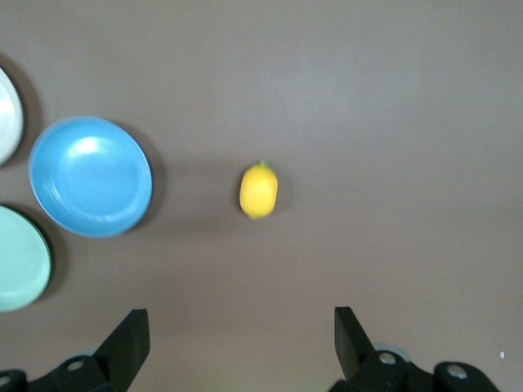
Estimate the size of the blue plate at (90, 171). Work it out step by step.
Physical size: about 19.8 cm
Edge pixels: (29, 177), (151, 177)
Apparent size = 151 - 29 = 122 px
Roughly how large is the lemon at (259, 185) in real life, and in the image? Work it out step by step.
Physical size: about 9.6 cm
Edge pixels: (255, 219), (262, 161)
Apparent size = sqrt((262 - 255)^2 + (219 - 161)^2) = 58 px
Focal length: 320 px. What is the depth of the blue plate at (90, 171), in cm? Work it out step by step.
Depth = focal length * physical size / apparent size = 320 * 19.8 / 122 = 51.9 cm
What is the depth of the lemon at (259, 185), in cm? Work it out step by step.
Depth = focal length * physical size / apparent size = 320 * 9.6 / 58 = 53.0 cm
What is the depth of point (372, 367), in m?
0.100
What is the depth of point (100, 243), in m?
0.565
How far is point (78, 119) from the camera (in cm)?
49.5
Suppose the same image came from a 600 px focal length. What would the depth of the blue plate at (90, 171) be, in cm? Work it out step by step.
Depth = focal length * physical size / apparent size = 600 * 19.8 / 122 = 97.4 cm
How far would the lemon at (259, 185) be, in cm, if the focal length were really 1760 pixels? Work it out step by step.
Depth = focal length * physical size / apparent size = 1760 * 9.6 / 58 = 291.3 cm
